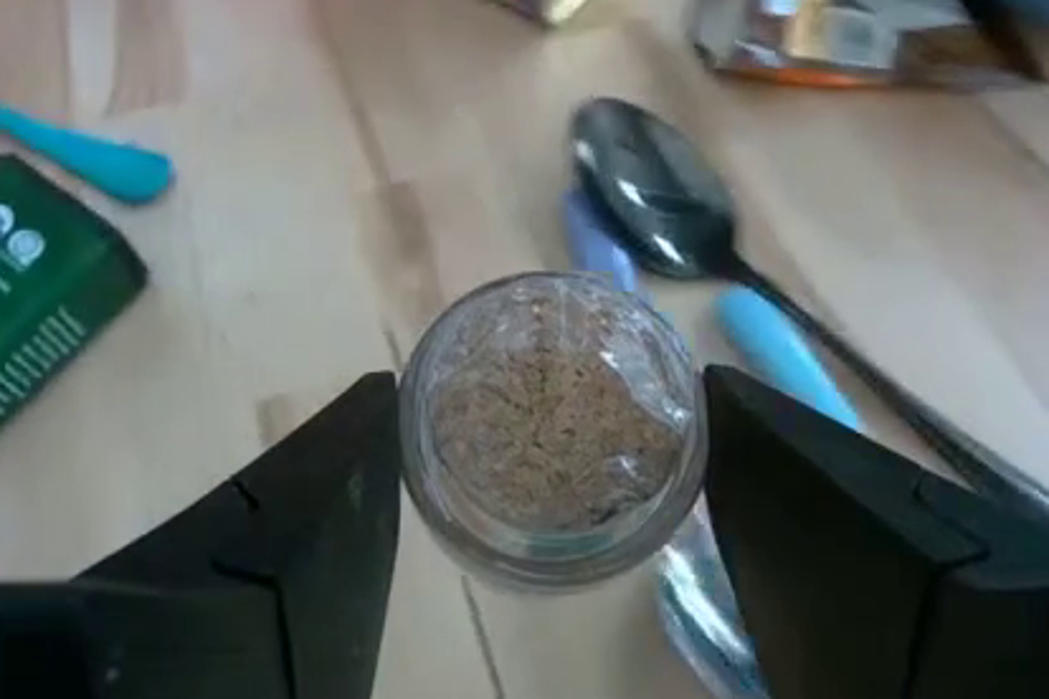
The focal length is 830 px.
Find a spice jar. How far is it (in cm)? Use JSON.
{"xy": [551, 426], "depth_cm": 9.3}
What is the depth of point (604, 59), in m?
0.31
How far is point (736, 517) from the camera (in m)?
0.10
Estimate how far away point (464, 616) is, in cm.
21.4
